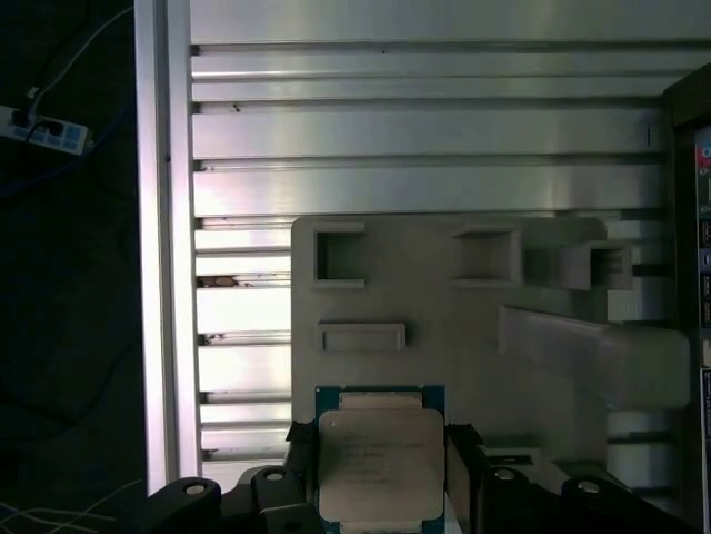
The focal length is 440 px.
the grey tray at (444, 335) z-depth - 0.298 metres
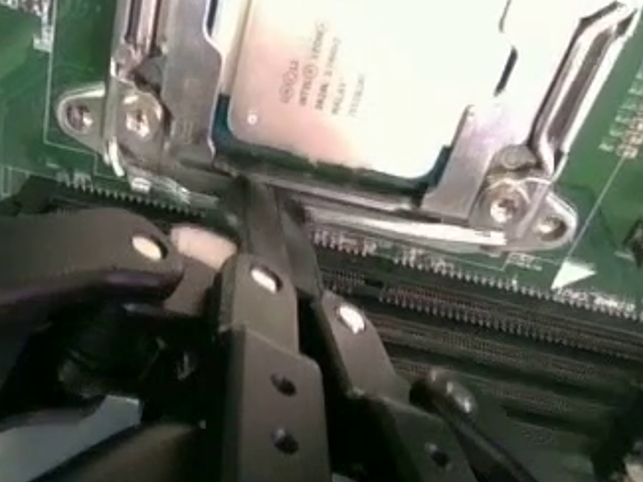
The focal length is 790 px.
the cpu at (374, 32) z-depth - 0.134 metres
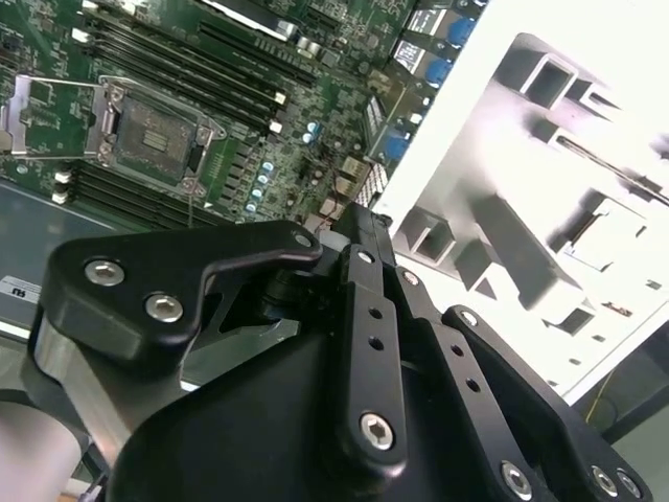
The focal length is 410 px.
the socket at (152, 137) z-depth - 0.336 metres
